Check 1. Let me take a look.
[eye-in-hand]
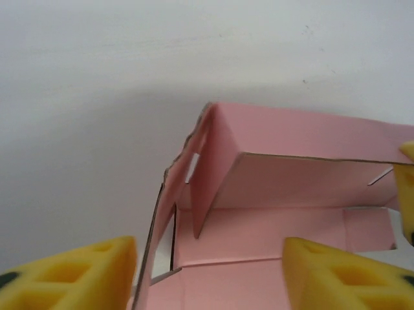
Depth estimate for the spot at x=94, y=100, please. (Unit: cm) About 19.1 cm.
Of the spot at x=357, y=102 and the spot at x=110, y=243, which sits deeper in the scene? The spot at x=357, y=102.
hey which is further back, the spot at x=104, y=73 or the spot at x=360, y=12 The spot at x=360, y=12.
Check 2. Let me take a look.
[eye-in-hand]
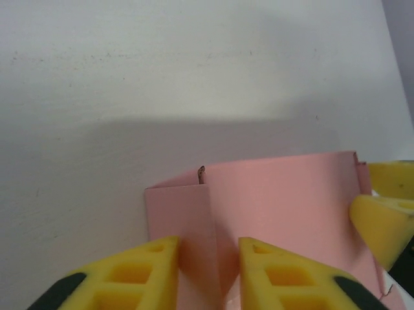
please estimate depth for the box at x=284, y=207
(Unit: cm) About 11.5 cm.
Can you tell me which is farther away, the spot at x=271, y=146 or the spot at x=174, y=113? The spot at x=271, y=146.
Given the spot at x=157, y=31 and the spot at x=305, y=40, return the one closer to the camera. The spot at x=157, y=31.
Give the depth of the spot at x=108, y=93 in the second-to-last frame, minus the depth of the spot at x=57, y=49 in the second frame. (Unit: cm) 9.5 cm.
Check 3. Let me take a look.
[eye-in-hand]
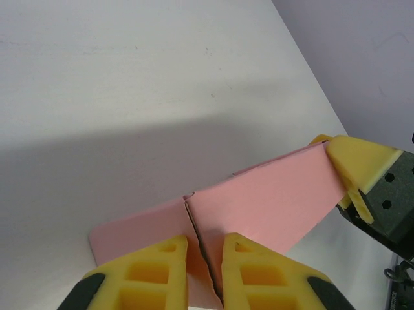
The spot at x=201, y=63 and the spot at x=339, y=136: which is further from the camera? The spot at x=201, y=63.
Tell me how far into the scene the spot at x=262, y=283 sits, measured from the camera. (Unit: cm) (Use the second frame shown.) About 6.0 cm.
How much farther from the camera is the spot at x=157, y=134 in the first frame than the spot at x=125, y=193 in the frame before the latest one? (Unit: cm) 8.7 cm.
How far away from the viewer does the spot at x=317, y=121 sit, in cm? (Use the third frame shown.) About 45.3 cm.
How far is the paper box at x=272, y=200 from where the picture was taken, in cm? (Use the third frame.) About 11.4 cm.
